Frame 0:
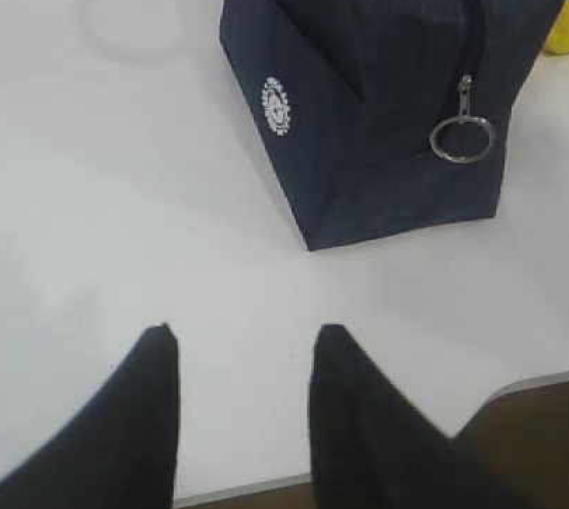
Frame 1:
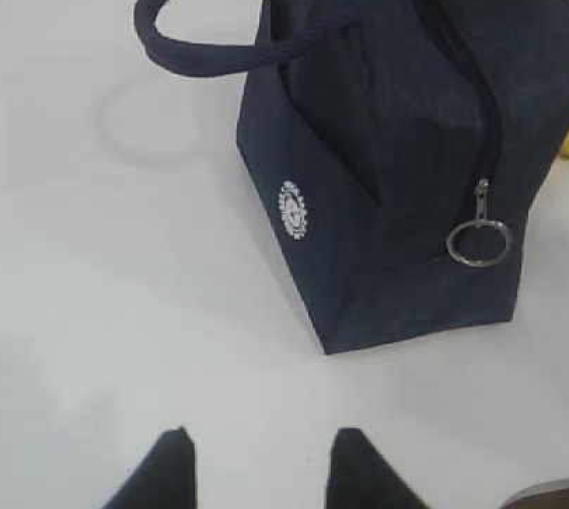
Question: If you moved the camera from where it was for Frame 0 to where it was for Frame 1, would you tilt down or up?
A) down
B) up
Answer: B

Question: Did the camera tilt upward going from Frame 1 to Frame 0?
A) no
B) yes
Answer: A

